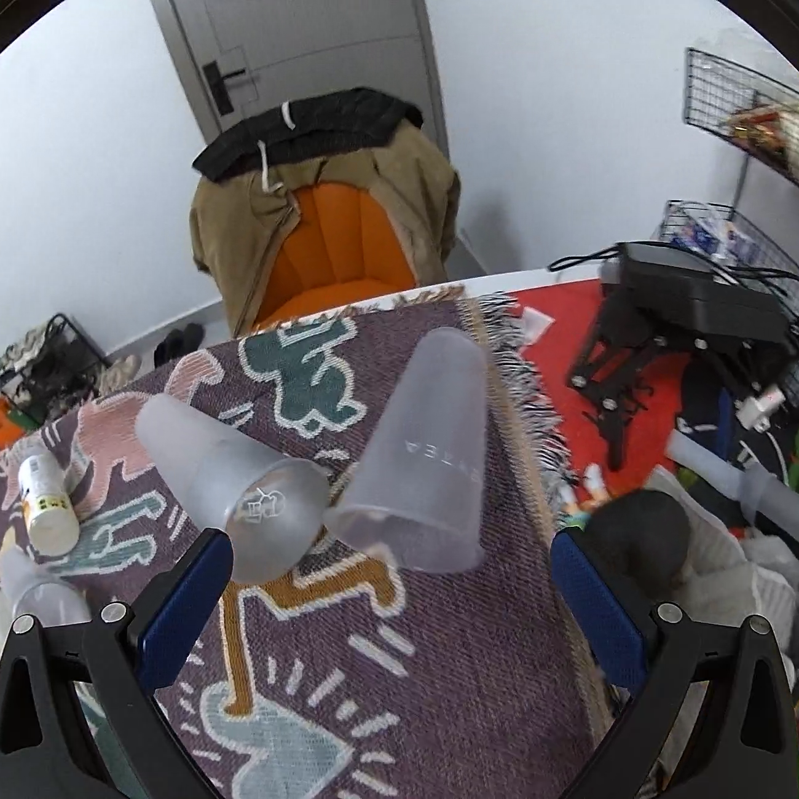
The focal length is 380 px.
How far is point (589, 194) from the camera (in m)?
0.604
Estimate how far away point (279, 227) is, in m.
0.753
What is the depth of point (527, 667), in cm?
17.8
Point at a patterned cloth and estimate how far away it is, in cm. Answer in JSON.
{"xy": [345, 678], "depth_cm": 19.7}
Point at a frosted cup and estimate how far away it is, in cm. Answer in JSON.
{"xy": [409, 509], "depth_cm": 16.5}
